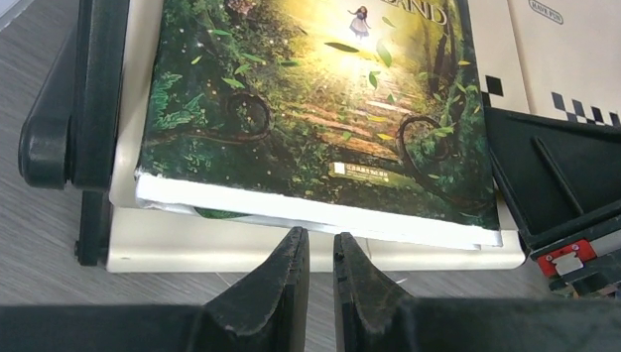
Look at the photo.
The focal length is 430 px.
* **estimated depth of the spot at <84, 253>:** 0.311 metres.
* **est. distance the spot at <609, 175> to the spot at <282, 217>:** 0.133 metres.
* **the spot at <282, 217> depth from viewpoint:** 0.140 metres.
* **Euclidean the spot at <95, 76>–the spot at <319, 257>:** 0.291 metres.
* **the spot at <95, 76> depth from viewpoint:** 0.131 metres.
* **direct distance the spot at <84, 253>–the spot at <461, 133>:** 0.271 metres.
